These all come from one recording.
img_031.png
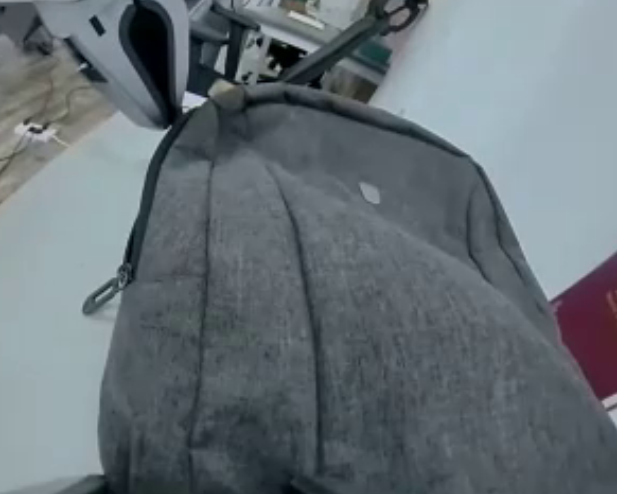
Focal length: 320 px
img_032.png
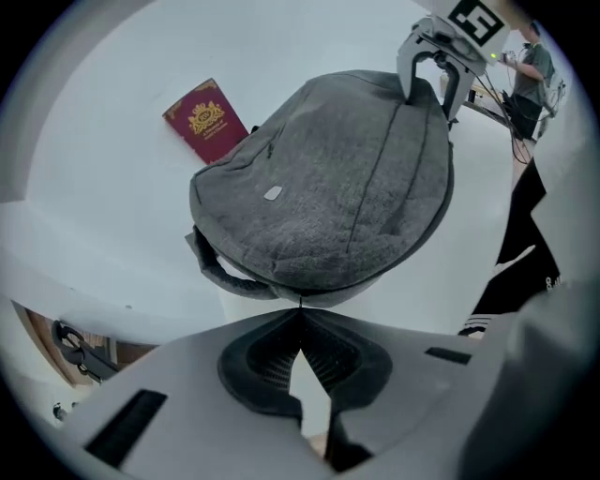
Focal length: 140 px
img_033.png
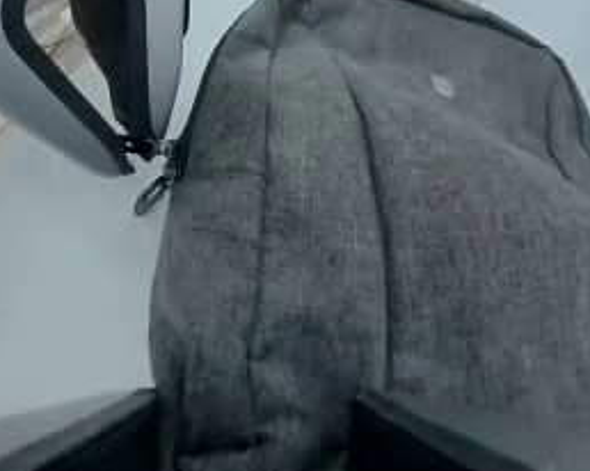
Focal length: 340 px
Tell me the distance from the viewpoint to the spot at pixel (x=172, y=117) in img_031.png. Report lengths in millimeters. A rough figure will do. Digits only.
234
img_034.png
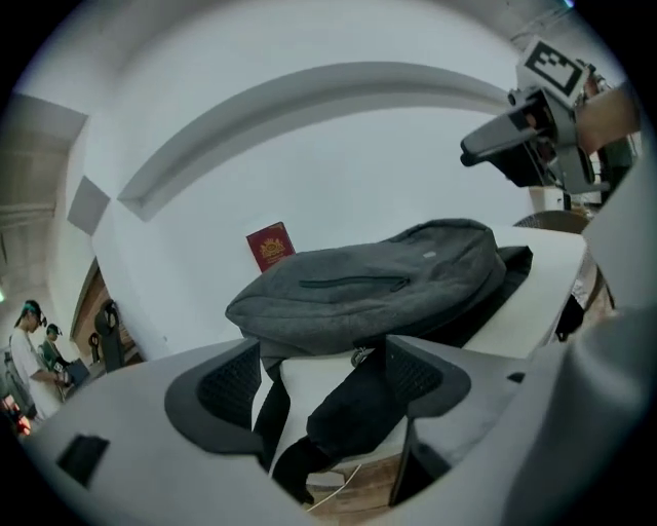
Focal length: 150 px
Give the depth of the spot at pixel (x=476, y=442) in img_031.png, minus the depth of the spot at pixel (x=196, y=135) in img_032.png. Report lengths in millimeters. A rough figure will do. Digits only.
-179
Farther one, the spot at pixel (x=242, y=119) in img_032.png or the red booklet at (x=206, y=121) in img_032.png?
spot at pixel (x=242, y=119) in img_032.png
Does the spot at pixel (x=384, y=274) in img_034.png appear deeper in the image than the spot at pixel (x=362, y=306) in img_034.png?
yep
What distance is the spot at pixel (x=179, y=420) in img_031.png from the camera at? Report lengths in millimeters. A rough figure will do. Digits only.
83
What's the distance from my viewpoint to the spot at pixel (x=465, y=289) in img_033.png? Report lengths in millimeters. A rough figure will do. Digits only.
123
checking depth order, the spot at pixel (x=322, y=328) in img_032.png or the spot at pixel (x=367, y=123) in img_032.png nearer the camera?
spot at pixel (x=322, y=328) in img_032.png
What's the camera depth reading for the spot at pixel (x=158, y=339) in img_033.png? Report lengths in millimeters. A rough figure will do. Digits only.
101
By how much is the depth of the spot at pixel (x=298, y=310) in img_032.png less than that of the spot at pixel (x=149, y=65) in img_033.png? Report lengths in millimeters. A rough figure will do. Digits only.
21
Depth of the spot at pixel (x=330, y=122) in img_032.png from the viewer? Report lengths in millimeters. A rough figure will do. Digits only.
138
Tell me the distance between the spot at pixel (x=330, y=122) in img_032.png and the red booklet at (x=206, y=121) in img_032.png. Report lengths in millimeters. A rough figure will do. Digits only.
367
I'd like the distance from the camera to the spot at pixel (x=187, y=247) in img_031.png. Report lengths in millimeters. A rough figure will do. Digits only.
118
